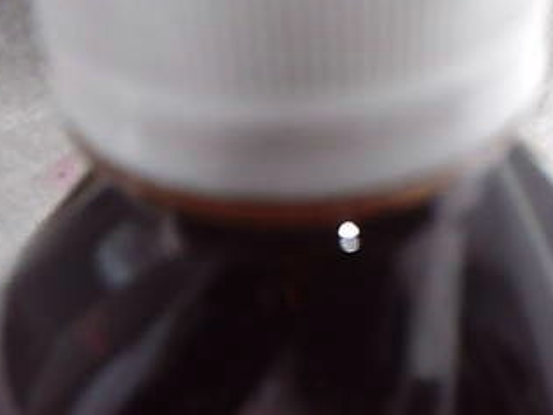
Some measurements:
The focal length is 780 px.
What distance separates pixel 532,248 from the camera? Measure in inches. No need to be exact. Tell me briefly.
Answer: 8 inches from the camera.
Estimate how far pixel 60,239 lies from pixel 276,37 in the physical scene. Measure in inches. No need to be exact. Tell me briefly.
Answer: 2 inches or so.
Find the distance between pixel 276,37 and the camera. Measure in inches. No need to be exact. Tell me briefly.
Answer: Looks like 5 inches.
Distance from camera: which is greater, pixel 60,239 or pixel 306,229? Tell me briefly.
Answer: That would be pixel 60,239.
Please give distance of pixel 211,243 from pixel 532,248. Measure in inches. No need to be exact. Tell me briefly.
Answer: 4 inches or so.
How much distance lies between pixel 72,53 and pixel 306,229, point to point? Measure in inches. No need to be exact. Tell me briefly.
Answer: Estimated: 2 inches.
